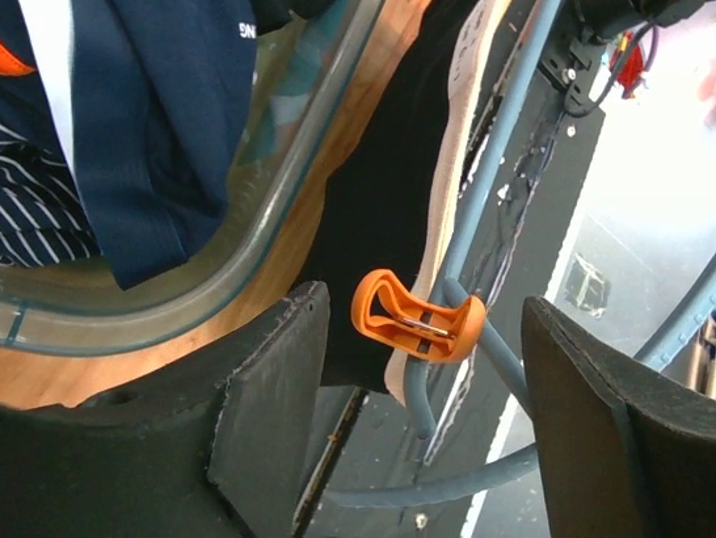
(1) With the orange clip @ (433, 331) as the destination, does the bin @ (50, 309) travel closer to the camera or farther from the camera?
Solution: closer
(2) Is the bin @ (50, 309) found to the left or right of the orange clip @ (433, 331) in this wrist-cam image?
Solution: left
